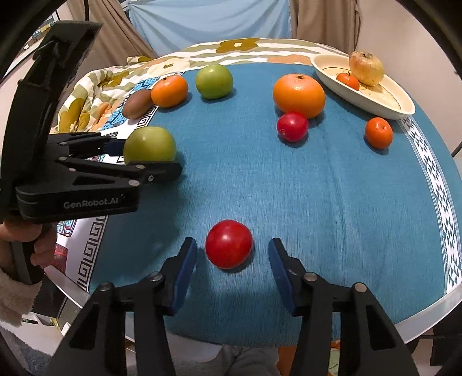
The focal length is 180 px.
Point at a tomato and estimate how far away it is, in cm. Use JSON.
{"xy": [229, 243], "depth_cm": 10.6}
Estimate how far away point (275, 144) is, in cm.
16.8
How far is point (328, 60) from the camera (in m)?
0.22
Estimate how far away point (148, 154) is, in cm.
13.3
